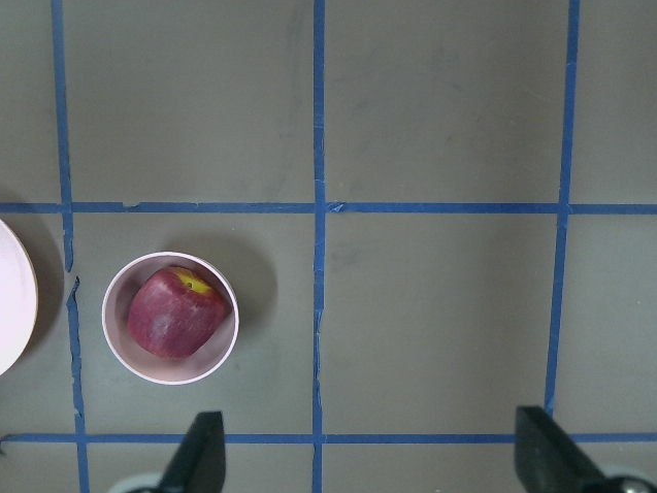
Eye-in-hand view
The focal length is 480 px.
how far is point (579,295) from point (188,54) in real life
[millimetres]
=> 441 mm
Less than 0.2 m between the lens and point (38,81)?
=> no
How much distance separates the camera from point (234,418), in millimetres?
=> 489 mm
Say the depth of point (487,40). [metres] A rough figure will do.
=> 0.44 m
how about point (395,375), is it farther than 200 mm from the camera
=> yes
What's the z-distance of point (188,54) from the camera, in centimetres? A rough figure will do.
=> 44 cm
